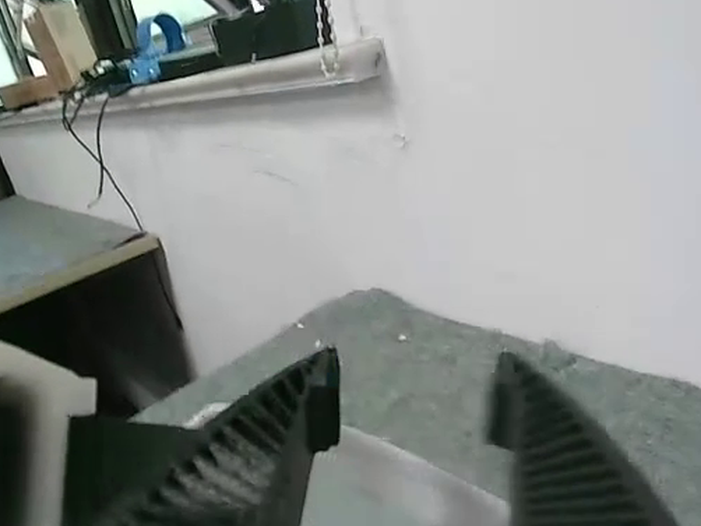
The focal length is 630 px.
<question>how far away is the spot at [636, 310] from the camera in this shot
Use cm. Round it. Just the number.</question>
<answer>47</answer>
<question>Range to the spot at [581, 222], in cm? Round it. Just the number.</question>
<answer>48</answer>
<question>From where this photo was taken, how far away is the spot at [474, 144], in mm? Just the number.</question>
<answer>537</answer>
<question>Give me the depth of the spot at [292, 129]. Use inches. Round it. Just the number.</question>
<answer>29</answer>
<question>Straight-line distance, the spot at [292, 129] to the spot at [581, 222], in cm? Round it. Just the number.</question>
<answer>38</answer>
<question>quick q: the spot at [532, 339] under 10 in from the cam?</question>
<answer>Nope</answer>
